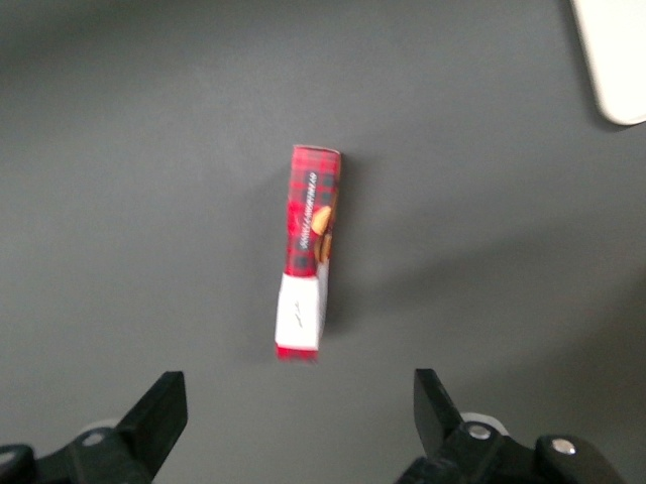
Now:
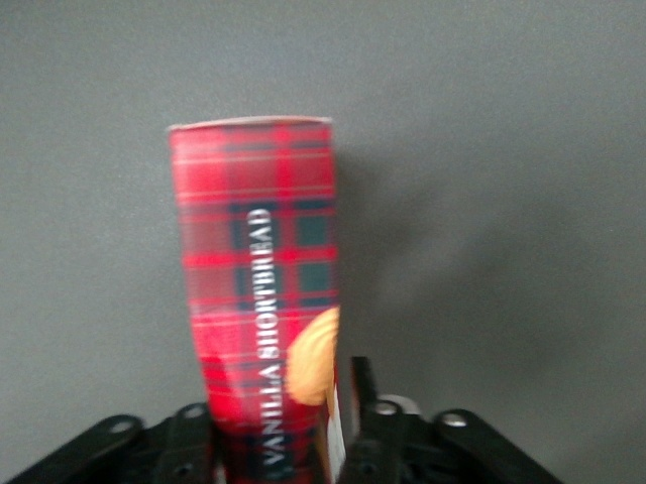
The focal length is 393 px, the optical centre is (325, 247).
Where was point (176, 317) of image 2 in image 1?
[261, 214]
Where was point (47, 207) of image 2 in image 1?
[215, 154]
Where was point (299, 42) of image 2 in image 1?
[341, 105]
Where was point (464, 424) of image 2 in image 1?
on the gripper
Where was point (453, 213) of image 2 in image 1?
[393, 192]
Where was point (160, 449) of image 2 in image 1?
on the gripper
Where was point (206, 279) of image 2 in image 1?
[301, 191]
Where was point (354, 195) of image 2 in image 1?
[352, 175]
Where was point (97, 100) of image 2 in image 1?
[248, 112]
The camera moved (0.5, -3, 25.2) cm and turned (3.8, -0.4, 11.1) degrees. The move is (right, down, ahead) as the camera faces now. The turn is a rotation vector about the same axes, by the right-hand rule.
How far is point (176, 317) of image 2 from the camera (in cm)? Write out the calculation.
In image 1: (261, 214)
Lens distortion: small
Corrected for the turn = (261, 214) rotated by (-3.8, 0.4, -11.1) degrees = (261, 253)
Shift in x = 261 − 176 = 85 px
Pixels from centre = 261 − 325 = -64 px
Depth = (focal length × move right − pixels from centre × move ahead) / shift = (393 × 0.5 − (-64) × 25.2) / 85 = (196.5 − (-1612.8)) / 85 = 1809.3 / 85 = 21.3 cm
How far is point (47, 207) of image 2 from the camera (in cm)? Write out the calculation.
In image 1: (215, 154)
Lens distortion: small
Corrected for the turn = (215, 154) rotated by (-3.8, 0.4, -11.1) degrees = (206, 203)
Shift in x = 206 − 47 = 159 px
Pixels from centre = 206 − 325 = -119 px
Depth = (focal length × move right − pixels from centre × move ahead) / shift = (393 × 0.5 − (-119) × 25.2) / 159 = (196.5 − (-2998.8)) / 159 = 3195.3 / 159 = 20.1 cm
